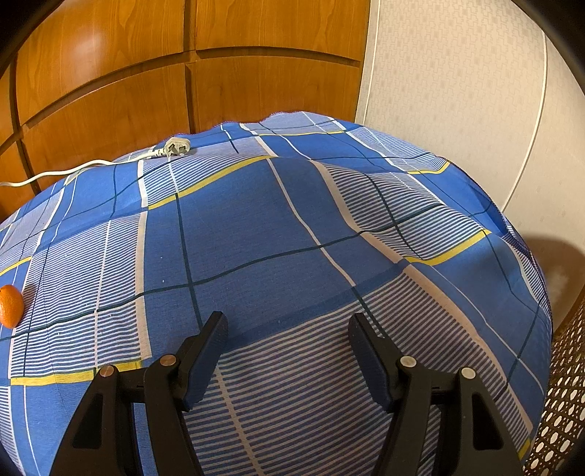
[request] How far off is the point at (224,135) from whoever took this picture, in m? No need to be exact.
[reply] The point at (224,135) sits about 0.32 m away.
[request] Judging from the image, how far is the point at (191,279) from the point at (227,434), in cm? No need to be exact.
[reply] My estimate is 10 cm.
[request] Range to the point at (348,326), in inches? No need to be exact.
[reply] 4 in, roughly.
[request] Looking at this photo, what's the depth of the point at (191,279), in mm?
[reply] Approximately 138 mm.
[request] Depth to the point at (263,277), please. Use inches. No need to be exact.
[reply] 6 in, roughly.
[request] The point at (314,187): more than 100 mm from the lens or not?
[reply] Yes
